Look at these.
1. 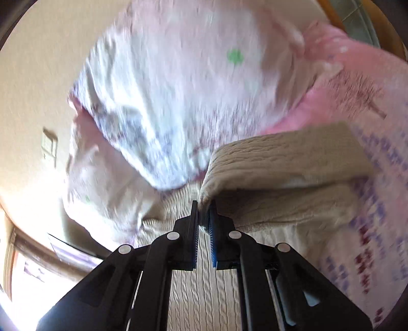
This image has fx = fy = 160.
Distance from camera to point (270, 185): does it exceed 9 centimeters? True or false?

True

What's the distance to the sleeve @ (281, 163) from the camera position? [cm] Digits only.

10.8

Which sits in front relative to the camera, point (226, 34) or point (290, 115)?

point (226, 34)

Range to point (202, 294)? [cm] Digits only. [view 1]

17.7

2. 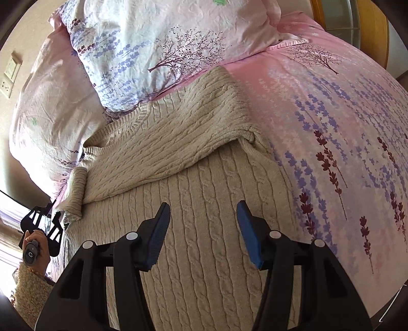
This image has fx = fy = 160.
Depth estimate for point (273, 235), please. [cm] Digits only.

7.2

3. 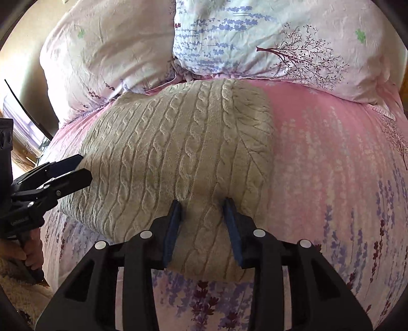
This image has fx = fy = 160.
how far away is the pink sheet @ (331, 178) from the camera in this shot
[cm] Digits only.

12.4

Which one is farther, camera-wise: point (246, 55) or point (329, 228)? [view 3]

point (246, 55)

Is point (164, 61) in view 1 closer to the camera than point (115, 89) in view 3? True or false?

True

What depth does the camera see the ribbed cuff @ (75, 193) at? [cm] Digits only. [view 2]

25.3

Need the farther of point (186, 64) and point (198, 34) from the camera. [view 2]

point (186, 64)

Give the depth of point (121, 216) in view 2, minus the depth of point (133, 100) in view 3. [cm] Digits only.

-3.7

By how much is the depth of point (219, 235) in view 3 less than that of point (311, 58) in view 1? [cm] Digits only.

10.1

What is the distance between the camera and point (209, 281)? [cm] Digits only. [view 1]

18.4

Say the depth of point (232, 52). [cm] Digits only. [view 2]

21.9

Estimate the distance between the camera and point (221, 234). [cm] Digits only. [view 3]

9.6

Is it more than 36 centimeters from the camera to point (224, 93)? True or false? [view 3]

False

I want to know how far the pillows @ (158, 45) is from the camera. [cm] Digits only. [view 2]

19.8

